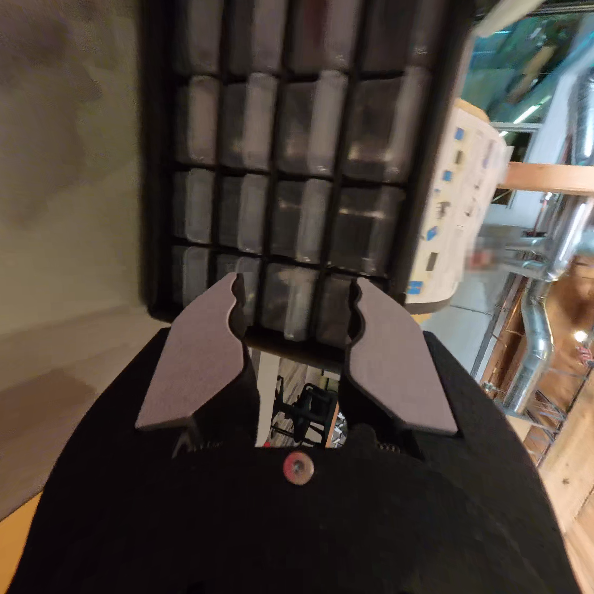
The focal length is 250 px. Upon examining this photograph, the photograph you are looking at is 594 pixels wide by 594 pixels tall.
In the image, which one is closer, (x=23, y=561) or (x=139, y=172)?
(x=23, y=561)

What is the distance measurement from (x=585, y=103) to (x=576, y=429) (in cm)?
324.3

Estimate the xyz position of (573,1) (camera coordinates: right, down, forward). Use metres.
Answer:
(1.191, -1.273, 1.074)

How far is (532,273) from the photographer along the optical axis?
262.0 cm

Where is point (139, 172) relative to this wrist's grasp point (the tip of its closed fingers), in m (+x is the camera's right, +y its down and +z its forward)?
(-0.126, -0.089, 0.055)

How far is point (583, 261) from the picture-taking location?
2.94 m

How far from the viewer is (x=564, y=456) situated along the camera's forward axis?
2.53 meters

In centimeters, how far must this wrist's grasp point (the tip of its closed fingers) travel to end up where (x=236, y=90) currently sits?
14.3

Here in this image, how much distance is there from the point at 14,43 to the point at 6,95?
2.6 cm

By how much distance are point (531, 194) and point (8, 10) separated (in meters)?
4.49

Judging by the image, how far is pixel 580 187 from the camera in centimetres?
201.2

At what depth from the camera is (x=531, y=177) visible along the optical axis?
2.09m

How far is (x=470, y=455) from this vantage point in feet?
0.18

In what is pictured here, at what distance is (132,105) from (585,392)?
12.632 feet

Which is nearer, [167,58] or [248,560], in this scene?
[248,560]

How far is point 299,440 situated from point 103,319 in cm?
304.2

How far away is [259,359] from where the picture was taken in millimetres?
545

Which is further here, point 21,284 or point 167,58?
point 167,58

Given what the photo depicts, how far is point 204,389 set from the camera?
0.224ft

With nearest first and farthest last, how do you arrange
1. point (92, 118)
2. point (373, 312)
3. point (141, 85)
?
point (373, 312)
point (92, 118)
point (141, 85)

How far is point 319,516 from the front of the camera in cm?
4.3

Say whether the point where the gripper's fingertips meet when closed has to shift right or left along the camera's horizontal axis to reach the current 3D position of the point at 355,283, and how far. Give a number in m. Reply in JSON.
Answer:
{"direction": "right", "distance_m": 0.027}

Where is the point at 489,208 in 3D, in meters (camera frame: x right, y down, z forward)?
(2.559, -1.174, 3.311)

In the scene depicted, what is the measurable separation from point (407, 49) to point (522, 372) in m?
3.71

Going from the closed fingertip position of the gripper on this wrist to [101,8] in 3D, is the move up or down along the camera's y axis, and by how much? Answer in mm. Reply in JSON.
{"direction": "up", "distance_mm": 169}

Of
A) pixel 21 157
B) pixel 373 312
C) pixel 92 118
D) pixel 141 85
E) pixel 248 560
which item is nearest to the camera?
pixel 248 560

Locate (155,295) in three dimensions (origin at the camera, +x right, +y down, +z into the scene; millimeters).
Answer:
(-122, -1, 216)
